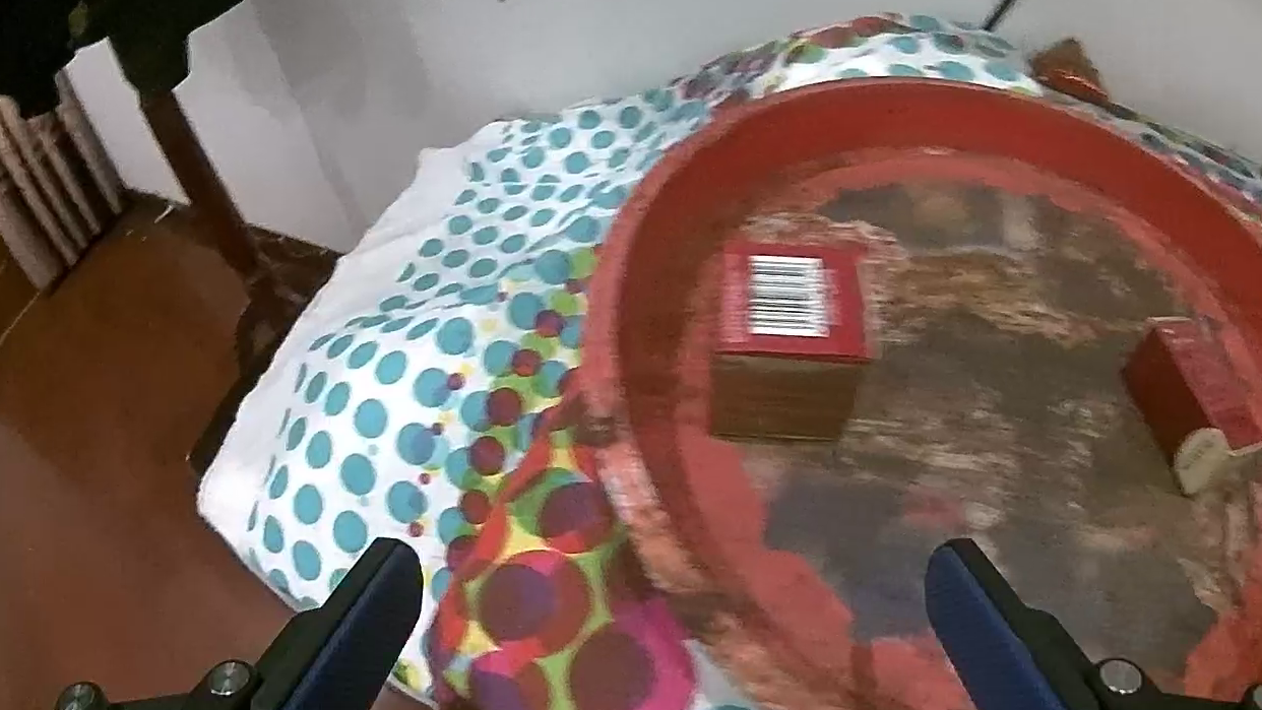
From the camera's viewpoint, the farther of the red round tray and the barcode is the red round tray.
